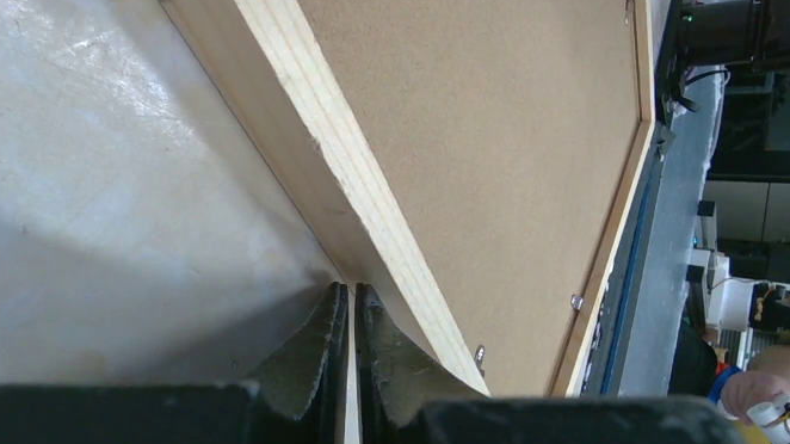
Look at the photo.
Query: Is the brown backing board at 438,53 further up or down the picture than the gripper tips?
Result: Up.
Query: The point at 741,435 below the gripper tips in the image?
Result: Yes.
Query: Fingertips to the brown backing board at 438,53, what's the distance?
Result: Roughly 8.7 centimetres.
